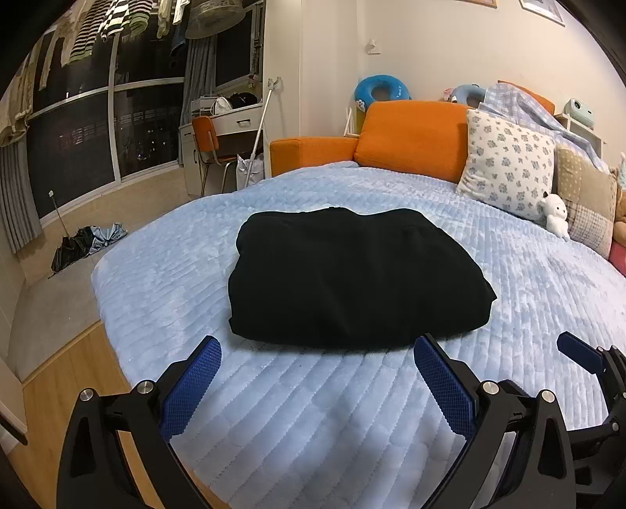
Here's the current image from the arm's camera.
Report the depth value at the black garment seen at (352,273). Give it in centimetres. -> Depth: 20.2 cm.
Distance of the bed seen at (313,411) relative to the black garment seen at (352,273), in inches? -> It comes to 4.6 in.
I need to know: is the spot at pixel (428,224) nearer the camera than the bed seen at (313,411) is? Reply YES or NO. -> NO
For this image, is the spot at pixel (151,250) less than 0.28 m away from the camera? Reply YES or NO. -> NO
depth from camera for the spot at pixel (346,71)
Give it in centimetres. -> Somewhere near 109.3 cm.
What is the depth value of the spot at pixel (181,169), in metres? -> Somewhere near 1.936 m.
